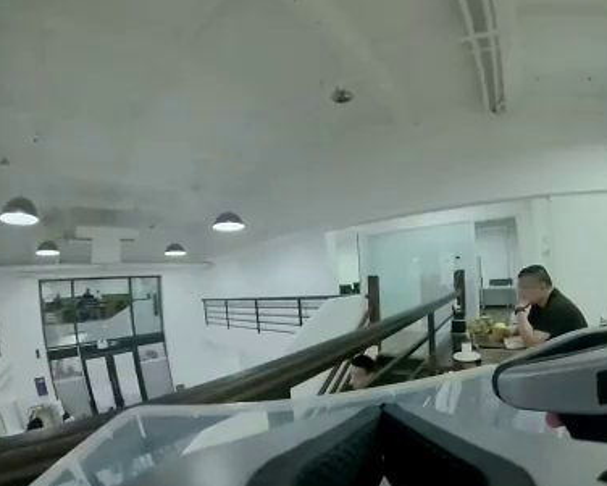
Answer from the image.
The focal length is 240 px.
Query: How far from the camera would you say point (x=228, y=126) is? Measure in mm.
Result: Point (x=228, y=126) has a depth from the camera of 3648 mm.
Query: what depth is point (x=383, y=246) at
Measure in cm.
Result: The range from the camera to point (x=383, y=246) is 544 cm.
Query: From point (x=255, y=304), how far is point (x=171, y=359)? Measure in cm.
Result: The direct distance between point (x=255, y=304) and point (x=171, y=359) works out to 343 cm.
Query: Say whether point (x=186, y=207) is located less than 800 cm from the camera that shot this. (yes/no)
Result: Yes.
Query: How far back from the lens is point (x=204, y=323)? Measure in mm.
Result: The distance between the lens and point (x=204, y=323) is 7442 mm.
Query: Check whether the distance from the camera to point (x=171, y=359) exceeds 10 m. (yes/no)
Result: No.
